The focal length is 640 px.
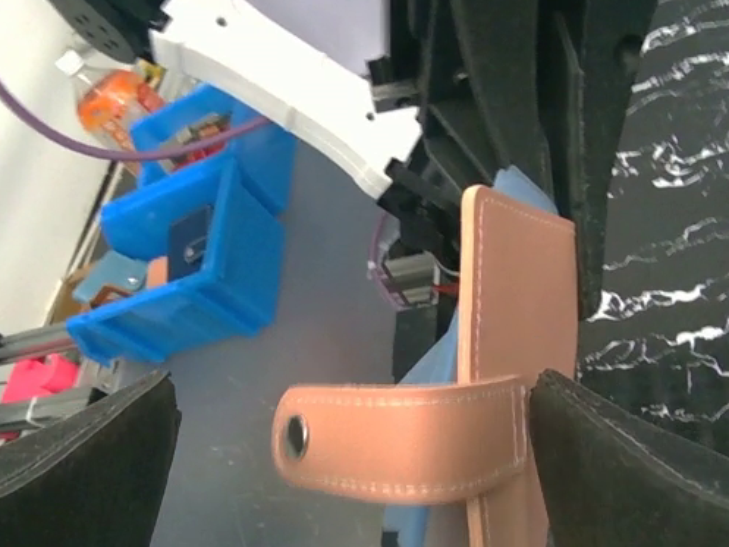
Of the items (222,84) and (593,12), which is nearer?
(593,12)

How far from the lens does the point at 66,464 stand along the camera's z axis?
90 millimetres

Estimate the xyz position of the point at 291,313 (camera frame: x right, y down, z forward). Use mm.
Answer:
(-76, 42, 659)

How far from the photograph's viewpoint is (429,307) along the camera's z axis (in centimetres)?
57.0

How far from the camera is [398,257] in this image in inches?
24.47

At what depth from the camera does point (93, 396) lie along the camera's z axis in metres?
0.724

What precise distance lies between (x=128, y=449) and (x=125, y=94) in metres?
0.823

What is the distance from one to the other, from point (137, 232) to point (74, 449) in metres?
0.691

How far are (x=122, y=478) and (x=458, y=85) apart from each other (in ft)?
0.478

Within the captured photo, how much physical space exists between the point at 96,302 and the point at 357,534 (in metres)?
0.365

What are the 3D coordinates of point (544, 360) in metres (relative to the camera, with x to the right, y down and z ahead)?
(0.044, 0.021, 0.155)

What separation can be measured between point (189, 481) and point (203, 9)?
42.5 cm

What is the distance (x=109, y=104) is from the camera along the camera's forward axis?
842 millimetres

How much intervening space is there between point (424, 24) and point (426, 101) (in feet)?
0.093

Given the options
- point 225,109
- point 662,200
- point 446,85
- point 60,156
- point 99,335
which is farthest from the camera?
point 60,156

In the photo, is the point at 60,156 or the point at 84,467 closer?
the point at 84,467

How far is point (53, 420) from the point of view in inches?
29.44

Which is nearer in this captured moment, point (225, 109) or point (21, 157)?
point (225, 109)

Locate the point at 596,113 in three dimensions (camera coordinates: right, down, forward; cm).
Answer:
(6.1, -4.2, 17.0)

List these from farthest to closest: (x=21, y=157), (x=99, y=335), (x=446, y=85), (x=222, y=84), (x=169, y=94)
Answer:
(x=21, y=157) > (x=169, y=94) > (x=99, y=335) > (x=222, y=84) > (x=446, y=85)

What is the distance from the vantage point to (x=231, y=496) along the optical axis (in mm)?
574

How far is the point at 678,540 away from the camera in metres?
0.078

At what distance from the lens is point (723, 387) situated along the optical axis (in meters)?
0.410
